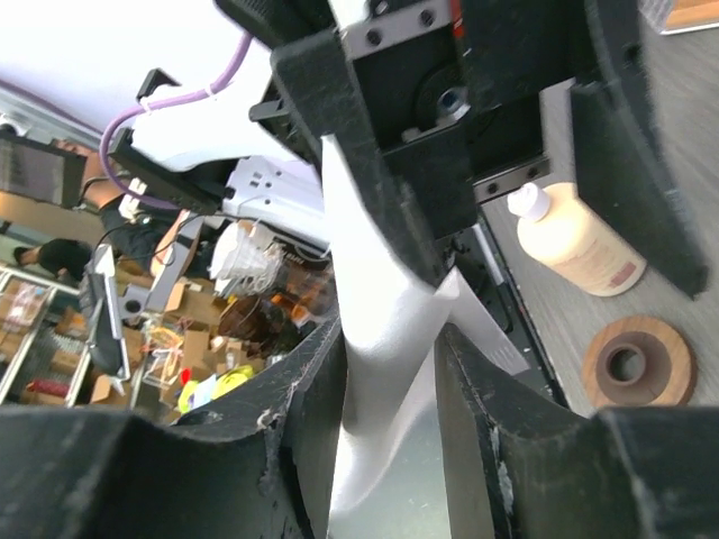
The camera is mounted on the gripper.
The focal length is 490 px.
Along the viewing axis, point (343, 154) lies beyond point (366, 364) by 28 mm.
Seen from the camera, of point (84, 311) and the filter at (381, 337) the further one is point (84, 311).
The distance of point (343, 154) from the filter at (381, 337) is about 64 mm.
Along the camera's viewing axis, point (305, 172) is 548 mm out.
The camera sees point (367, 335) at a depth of 127 mm.
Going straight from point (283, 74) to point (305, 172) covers 401 mm.
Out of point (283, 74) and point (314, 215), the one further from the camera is point (314, 215).
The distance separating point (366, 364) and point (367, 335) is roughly 9 mm.
